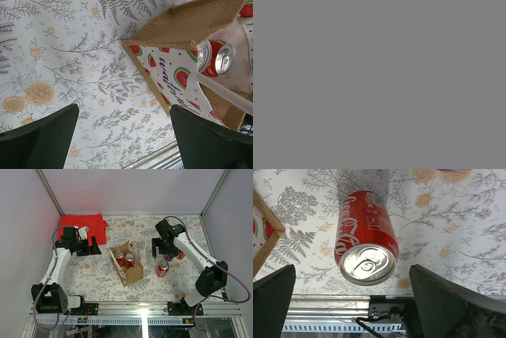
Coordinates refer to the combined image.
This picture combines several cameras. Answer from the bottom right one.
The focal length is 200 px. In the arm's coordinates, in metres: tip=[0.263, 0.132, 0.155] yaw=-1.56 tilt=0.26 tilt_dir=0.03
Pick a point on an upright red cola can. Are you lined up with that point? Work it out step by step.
Upright red cola can: pixel (364, 240)
Spot straight below the gripper: (353, 227)
Gap right in the image: about 0.011 m
Gap up in the image: about -0.003 m
Image right, in the arm's axes = (cos(yaw), sin(yaw)) = (cos(-1.56), sin(-1.56)) = (0.011, -1.000)
Image up, in the arm's axes = (-sin(yaw), cos(yaw)) = (1.000, 0.011)
Move = gap right * image right + gap up * image up = 0.011 * (0.011, -1.000) + (-0.003) * (1.000, 0.011) = (-0.003, -0.011) m
Goal = tip + move = (0.263, 0.132) + (-0.003, -0.011) = (0.260, 0.121) m
Length of the move = sqrt((-0.003)^2 + (-0.011)^2) = 0.011 m
Lined up (within 0.02 m)? 0.011 < 0.02, so yes
